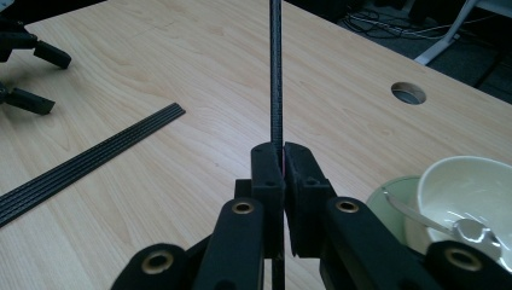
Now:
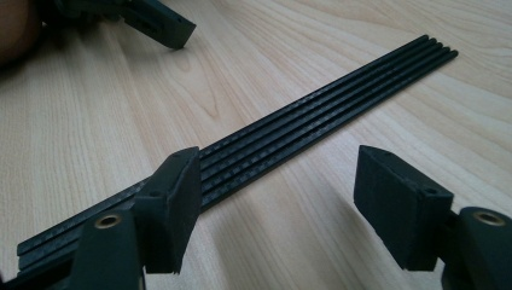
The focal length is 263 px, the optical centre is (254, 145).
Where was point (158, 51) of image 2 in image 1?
[33, 115]
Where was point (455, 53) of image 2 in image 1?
[184, 111]
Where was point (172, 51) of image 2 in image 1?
[41, 115]
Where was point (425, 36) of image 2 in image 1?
[175, 103]
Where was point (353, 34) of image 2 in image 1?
[145, 102]
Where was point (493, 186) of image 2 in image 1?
[180, 164]
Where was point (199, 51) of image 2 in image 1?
[60, 114]
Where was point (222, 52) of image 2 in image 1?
[74, 114]
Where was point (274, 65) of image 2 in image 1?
[102, 121]
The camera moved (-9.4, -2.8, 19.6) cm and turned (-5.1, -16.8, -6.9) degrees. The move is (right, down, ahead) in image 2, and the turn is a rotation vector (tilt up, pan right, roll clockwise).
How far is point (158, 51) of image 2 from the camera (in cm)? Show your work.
Same point in image 1: (33, 115)
Lens distortion: small
Without the rotation = (33, 115) rotated by (5.1, 16.8, 6.9) degrees = (144, 80)
Parallax in y = 80 - 51 = 29 px
Pixels from centre = 80 - 145 = -65 px
Depth = (focal length · move down - pixels from centre · move ahead) / parallax = (263 · (-2.8) - (-65) · 19.6) / 29 = (-736.4 - (-1274)) / 29 = 537.6 / 29 = 18.5 cm
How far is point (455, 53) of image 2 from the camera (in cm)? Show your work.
Same point in image 1: (184, 111)
Lens distortion: small
Without the rotation = (184, 111) rotated by (5.1, 16.8, 6.9) degrees = (268, 85)
Parallax in x = 268 - 455 = -187 px
Pixels from centre = 268 - 254 = 14 px
Depth = (focal length · move right - pixels from centre · move ahead) / parallax = (263 · (-9.4) - 14 · 19.6) / (-187) = (-2472.2 - 274.4) / (-187) = -2746.6 / (-187) = 14.7 cm
